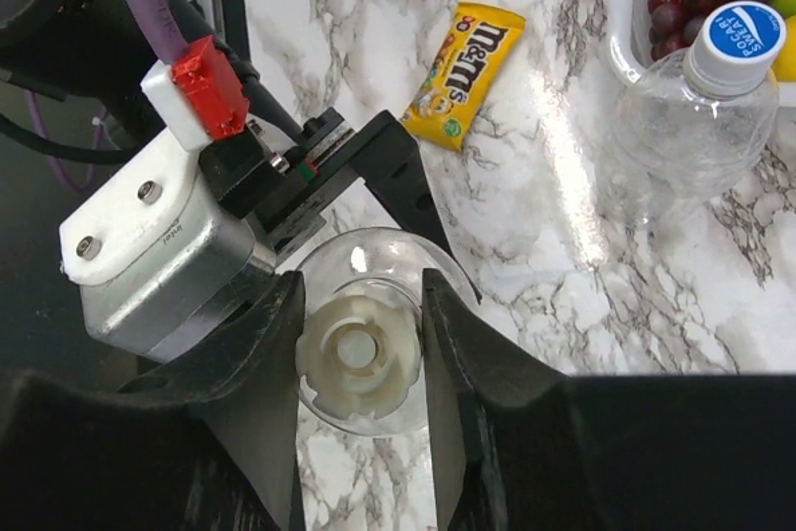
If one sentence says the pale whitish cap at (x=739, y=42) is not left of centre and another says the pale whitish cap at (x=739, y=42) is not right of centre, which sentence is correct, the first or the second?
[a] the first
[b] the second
[a]
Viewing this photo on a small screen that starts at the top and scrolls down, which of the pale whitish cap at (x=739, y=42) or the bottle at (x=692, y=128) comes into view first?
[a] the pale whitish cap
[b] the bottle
[a]
